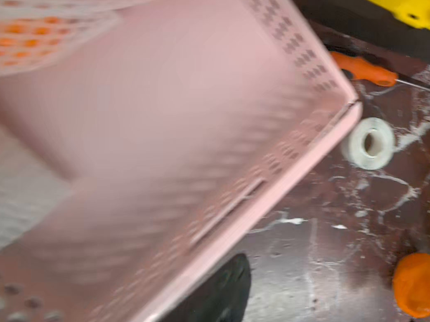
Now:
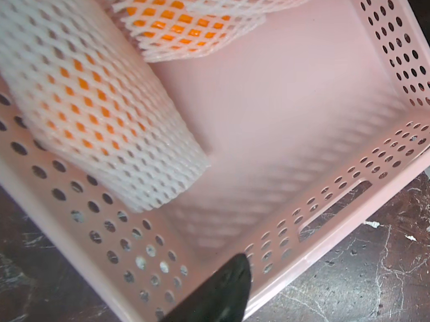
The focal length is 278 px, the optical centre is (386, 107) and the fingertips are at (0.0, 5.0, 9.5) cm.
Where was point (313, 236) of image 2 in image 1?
[197, 249]
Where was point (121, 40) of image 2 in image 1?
out of view
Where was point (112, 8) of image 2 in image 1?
out of view
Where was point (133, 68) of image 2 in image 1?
out of view
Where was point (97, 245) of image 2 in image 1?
out of view
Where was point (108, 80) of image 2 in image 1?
out of view
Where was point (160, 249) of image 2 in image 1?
[12, 298]
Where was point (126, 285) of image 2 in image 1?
out of view
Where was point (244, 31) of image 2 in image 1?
[91, 33]
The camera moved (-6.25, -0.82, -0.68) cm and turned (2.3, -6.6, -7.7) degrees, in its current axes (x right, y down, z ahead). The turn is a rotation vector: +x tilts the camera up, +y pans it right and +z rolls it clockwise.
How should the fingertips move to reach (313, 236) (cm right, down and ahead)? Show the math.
Same point in image 1: (197, 249)
Lens distortion: small
Without the rotation = (197, 249) rotated by (-2.3, 6.6, 7.7) degrees = (221, 229)
Shift in x = 221 - 313 = -92 px
Pixels from centre = 221 - 386 = -165 px
Depth = (focal length * move right - pixels from centre * move ahead) / shift = (278 * (-6.25) - (-165) * (-0.68)) / (-92) = (-1737.5 - 112.2) / (-92) = -1849.7 / (-92) = 20.1 cm
Right of the camera ≈ -5.3 cm
Down from the camera ≈ 8.8 cm
From the fingertips = (right, down, depth) - fingertips = (-5.3, 8.8, 20.1) - (0.0, 5.0, 9.5) = (-5.3, 3.8, 10.6) cm
If I closed now, would that point be between the fingertips? no
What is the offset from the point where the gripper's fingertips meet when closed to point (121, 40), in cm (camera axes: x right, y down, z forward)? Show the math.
Same point in image 1: out of view, so can't triangulate
Depth by eye ≈ 18.0 cm
Right of the camera ≈ -17.3 cm
Down from the camera ≈ -4.1 cm
From the fingertips = (right, down, depth) - fingertips = (-17.3, -4.1, 18.0) - (0.0, 5.0, 9.5) = (-17.3, -9.1, 8.5) cm
If I closed now, would that point be between the fingertips? no
